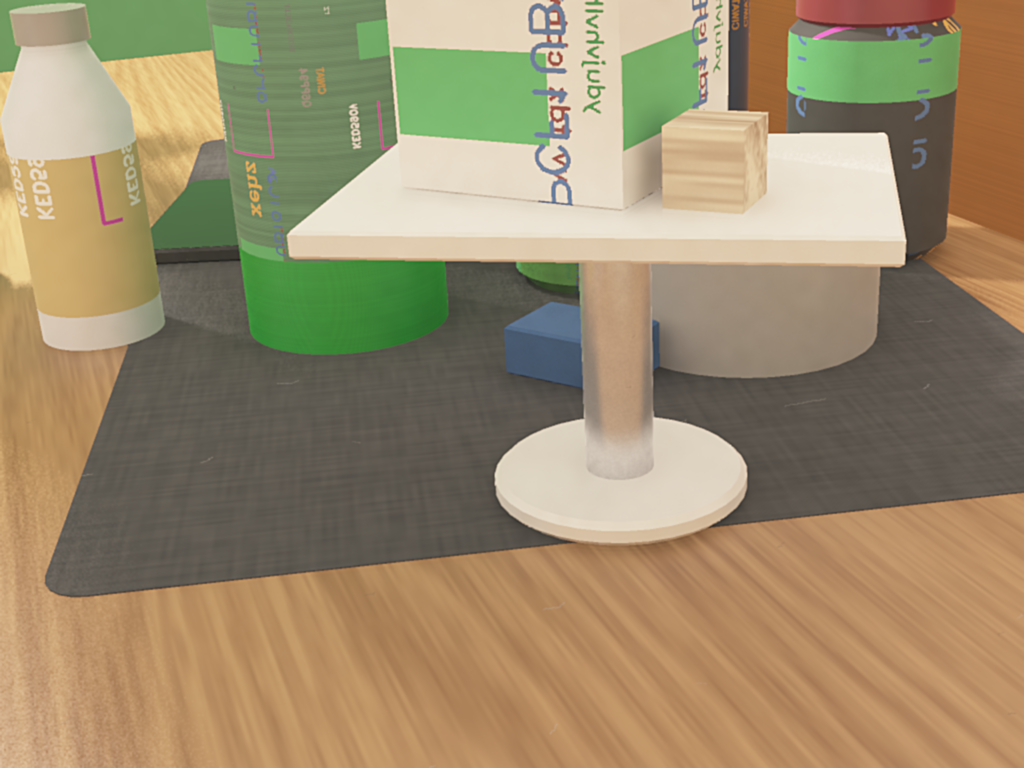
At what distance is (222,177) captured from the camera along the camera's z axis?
87.0 centimetres

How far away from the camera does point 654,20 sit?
1.216 feet

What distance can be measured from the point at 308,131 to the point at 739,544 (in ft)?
0.795

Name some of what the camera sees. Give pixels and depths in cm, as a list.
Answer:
- block (714, 160): 36.2 cm

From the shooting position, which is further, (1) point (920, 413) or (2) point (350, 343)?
(2) point (350, 343)

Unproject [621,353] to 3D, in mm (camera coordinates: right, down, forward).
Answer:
(33, -9, 417)

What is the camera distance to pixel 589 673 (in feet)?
1.157

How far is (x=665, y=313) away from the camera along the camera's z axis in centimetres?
52.9

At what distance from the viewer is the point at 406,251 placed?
0.367 meters

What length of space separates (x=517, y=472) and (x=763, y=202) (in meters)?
0.123

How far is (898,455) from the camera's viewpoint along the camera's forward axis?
1.500ft

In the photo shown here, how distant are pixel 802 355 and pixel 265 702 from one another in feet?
0.861

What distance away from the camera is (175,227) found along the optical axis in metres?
0.735

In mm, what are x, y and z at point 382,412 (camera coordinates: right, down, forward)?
(-48, 11, 513)

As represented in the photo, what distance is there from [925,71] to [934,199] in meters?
0.061

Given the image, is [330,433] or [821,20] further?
[821,20]

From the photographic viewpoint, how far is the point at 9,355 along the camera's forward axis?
1.943ft

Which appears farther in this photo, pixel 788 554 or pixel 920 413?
pixel 920 413
